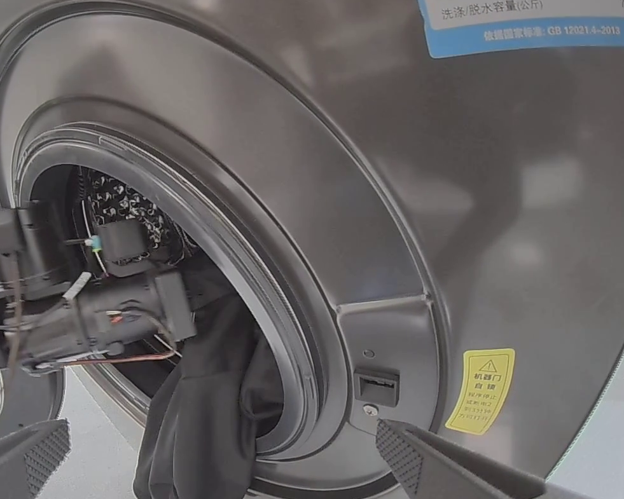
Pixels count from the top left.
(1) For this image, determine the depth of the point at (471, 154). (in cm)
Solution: 8.9 cm
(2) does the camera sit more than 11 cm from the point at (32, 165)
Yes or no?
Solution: yes
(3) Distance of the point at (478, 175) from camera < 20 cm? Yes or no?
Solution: yes
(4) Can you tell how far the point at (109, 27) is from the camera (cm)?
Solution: 10.4 cm
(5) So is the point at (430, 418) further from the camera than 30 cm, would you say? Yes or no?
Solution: no
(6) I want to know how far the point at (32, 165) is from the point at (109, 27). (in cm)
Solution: 14.2 cm
